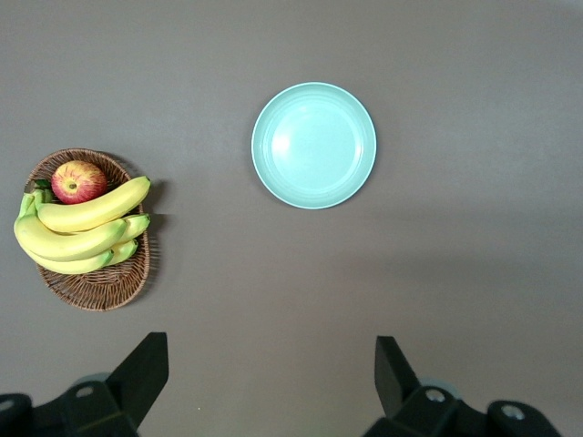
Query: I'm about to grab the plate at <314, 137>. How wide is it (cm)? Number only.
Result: 20
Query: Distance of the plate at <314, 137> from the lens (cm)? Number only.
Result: 58
